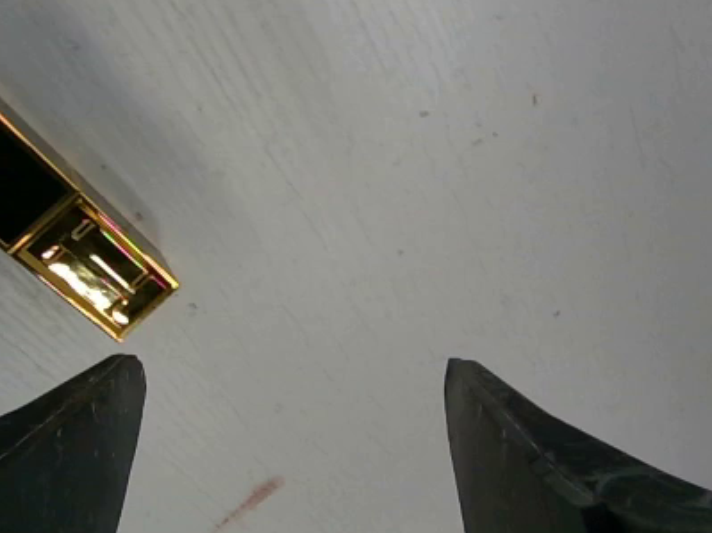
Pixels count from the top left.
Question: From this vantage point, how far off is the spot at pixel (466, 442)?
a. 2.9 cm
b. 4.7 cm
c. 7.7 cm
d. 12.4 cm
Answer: d

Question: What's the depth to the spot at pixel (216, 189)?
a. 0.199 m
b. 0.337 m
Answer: a

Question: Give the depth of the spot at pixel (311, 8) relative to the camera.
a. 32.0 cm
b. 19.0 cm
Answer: b

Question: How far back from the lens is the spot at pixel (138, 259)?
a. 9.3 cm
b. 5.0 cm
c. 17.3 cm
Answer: c

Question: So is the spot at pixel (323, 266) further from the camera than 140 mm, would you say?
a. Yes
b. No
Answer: a

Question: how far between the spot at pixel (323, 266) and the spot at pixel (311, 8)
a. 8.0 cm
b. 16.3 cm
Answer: a

